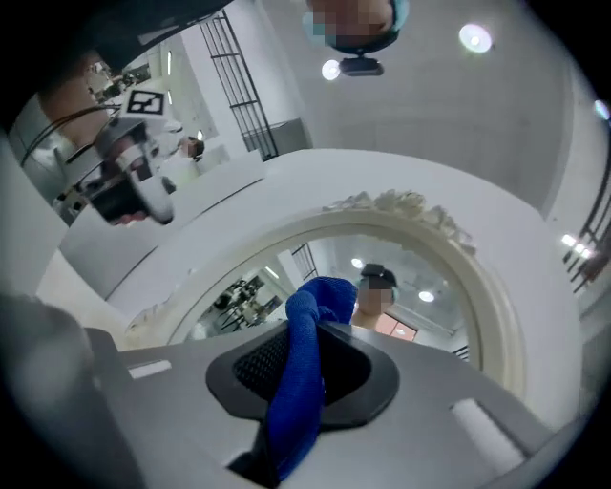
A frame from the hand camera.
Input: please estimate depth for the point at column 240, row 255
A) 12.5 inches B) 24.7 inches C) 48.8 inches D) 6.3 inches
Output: A) 12.5 inches
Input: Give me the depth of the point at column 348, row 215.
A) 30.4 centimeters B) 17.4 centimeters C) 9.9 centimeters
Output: A) 30.4 centimeters
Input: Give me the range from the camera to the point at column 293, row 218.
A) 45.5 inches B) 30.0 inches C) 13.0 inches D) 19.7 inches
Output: C) 13.0 inches
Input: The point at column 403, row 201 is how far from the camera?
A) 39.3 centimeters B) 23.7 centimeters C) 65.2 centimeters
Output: B) 23.7 centimeters
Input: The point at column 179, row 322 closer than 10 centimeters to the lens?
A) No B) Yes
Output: A) No
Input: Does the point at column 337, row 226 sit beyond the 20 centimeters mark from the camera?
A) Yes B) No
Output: A) Yes
